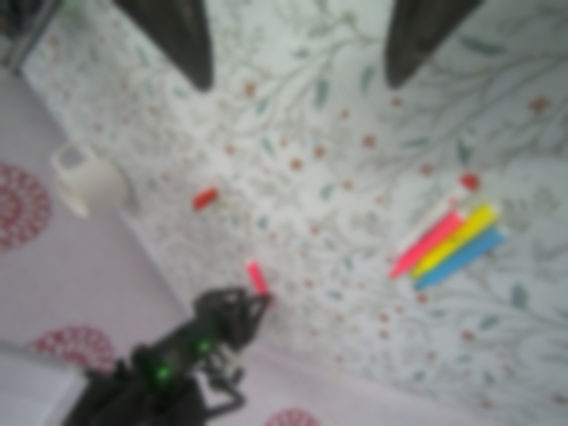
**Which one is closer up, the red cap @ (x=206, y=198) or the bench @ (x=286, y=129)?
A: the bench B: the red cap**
A

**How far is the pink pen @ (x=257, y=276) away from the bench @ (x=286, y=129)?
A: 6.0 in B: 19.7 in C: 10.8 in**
C

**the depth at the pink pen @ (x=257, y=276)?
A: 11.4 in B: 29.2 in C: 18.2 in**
C

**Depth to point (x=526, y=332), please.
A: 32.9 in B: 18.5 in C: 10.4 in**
C

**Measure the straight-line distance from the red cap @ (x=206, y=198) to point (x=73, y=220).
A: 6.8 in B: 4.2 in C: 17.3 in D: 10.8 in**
C

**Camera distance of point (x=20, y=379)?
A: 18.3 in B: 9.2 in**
B

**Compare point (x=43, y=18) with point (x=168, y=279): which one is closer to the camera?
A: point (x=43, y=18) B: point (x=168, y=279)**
A

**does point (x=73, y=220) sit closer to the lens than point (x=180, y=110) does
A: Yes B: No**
B

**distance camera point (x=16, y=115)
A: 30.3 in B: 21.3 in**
B

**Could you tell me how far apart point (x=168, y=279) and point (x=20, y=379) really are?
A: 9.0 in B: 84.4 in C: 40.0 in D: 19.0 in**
D

